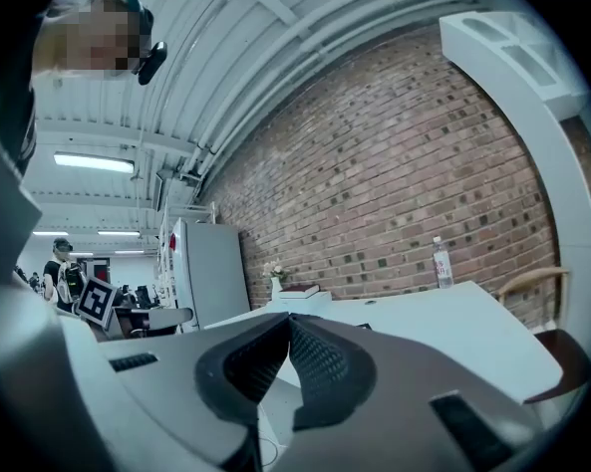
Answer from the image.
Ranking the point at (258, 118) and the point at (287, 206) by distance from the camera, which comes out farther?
The point at (258, 118).
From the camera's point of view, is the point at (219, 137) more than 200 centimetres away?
No.
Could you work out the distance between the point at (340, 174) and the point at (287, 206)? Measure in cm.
44.9 centimetres.
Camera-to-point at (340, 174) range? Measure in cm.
86.4 centimetres.
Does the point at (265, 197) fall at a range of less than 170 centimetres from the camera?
Yes.
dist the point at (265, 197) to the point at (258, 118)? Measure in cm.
99.6 centimetres.
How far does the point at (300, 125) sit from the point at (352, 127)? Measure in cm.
45.8 centimetres.
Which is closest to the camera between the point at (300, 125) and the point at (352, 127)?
The point at (352, 127).
